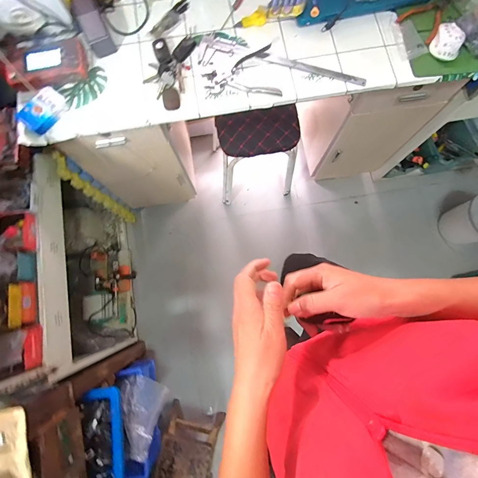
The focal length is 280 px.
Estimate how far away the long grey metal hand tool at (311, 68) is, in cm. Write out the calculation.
Edge pixels: (258, 56), (366, 84)
Actual span across the view ≈ 26.1 cm
Span in pixels = √((366 - 258)² + (84 - 56)²) = 112 px
Distance from the camera = focal length × actual span / span in pixels = 280 × 26.1 / 112 = 65.2 cm
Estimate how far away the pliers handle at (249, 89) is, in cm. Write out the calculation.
Edge pixels: (223, 84), (281, 91)
Actual span across the view ≈ 13.3 cm
Span in pixels = √((281 - 223)² + (91 - 84)²) = 58 px
Distance from the camera = focal length × actual span / span in pixels = 280 × 13.3 / 58 = 64.2 cm
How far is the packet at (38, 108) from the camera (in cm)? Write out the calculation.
Edge pixels: (60, 94), (26, 128)
Actual span across the view ≈ 10.8 cm
Span in pixels = √((60 - 26)² + (128 - 94)²) = 48 px
Distance from the camera = focal length × actual span / span in pixels = 280 × 10.8 / 48 = 63.0 cm
